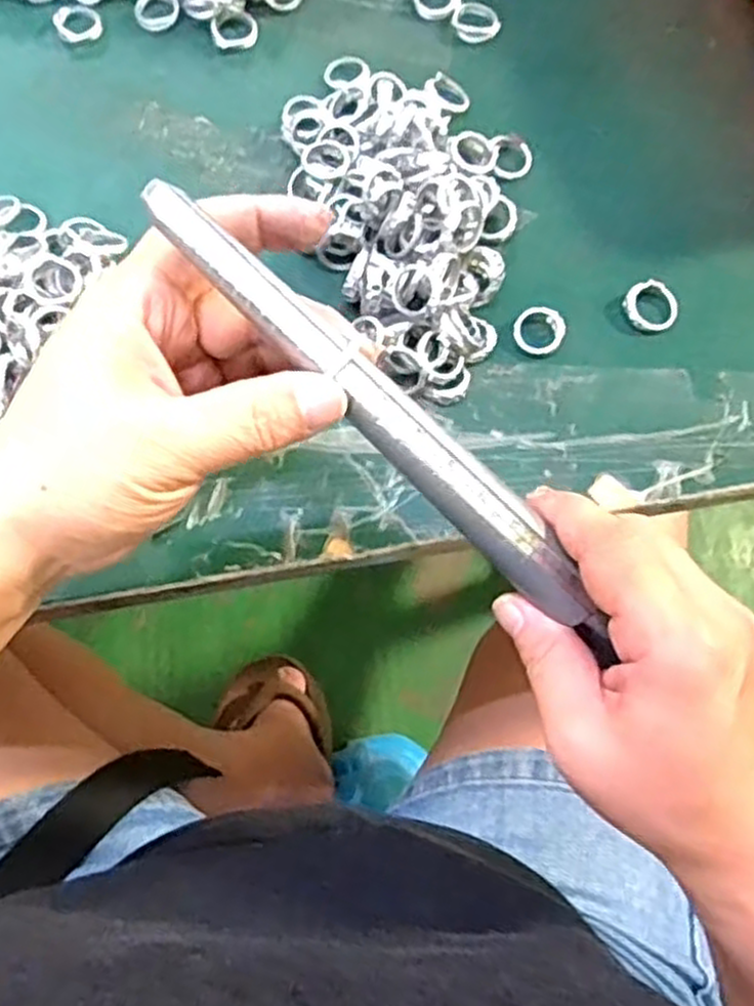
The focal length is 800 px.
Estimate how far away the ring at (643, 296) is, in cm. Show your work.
Endpoints: (620, 306), (679, 306)
Physical size ≈ 2.5 cm
Size in pixels = 679 − 620 = 59 px
Depth = focal length × physical size ÷ size in pixels = 800 × 2.5 ÷ 59 = 33.9 cm
